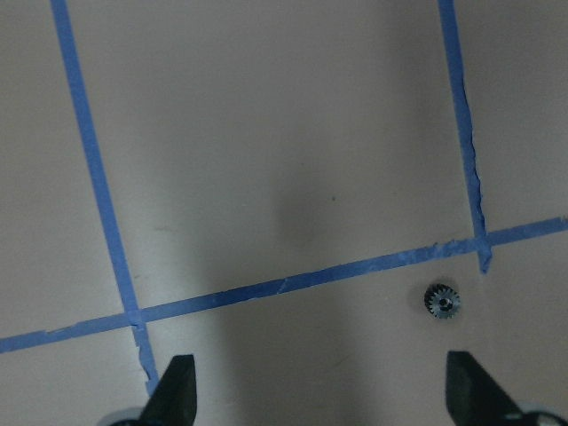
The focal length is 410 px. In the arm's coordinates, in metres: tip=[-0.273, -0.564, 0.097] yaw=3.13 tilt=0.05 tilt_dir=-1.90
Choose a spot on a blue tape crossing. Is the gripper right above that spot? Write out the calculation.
Blue tape crossing: pixel (485, 246)
Going straight down, the gripper lands at: (303, 286)
Gap right in the image ≈ 0.124 m
Gap up in the image ≈ 0.025 m
Image right, in the arm's axes = (cos(yaw), sin(yaw)) = (cos(3.13), sin(3.13)) = (-1.000, 0.012)
Image up, in the arm's axes = (-sin(yaw), cos(yaw)) = (-0.012, -1.000)
Move = gap right × image right + gap up × image up = 0.124 × (-1.000, 0.012) + 0.025 × (-0.012, -1.000) = (-0.124, -0.024) m
Goal = tip + move = (-0.273, -0.564) + (-0.124, -0.024) = (-0.397, -0.588) m
Length of the move = √((-0.124)² + (-0.024)²) = 0.126 m
Lined up (within 0.02 m)? 0.126 ≥ 0.02, so no
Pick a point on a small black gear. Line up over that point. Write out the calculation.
Small black gear: pixel (441, 303)
Going straight down, the gripper lands at: (303, 286)
Gap right in the image ≈ 0.094 m
Gap up in the image ≈ -0.013 m
Image right, in the arm's axes = (cos(yaw), sin(yaw)) = (cos(3.13), sin(3.13)) = (-1.000, 0.012)
Image up, in the arm's axes = (-sin(yaw), cos(yaw)) = (-0.012, -1.000)
Move = gap right × image right + gap up × image up = 0.094 × (-1.000, 0.012) + (-0.013) × (-0.012, -1.000) = (-0.094, 0.014) m
Goal = tip + move = (-0.273, -0.564) + (-0.094, 0.014) = (-0.367, -0.550) m
Length of the move = √((-0.094)² + 0.014²) = 0.095 m
Lined up before the move (within 0.02 m)? 0.095 ≥ 0.02, so no
